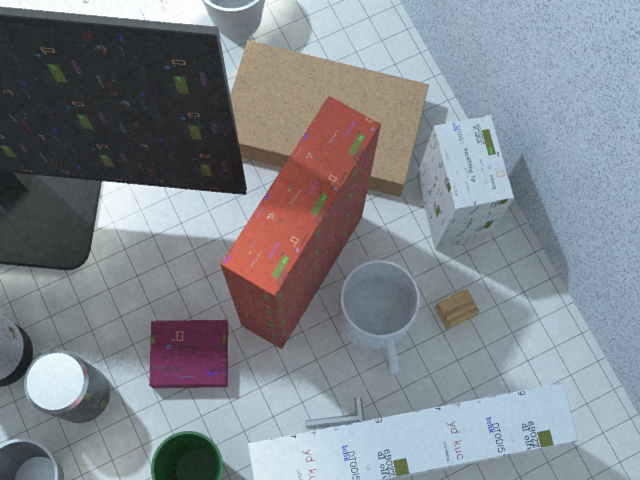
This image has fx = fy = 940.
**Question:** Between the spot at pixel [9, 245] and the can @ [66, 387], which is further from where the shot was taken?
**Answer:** spot at pixel [9, 245]

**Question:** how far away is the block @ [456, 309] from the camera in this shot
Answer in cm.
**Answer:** 108.5

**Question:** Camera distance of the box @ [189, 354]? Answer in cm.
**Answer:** 107.0

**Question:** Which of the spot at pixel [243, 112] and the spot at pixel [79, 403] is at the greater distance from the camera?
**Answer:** spot at pixel [243, 112]

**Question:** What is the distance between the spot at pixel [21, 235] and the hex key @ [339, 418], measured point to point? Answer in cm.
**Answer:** 43.5

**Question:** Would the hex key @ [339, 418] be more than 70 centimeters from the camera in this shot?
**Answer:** yes

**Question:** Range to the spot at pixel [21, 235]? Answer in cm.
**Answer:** 112.4

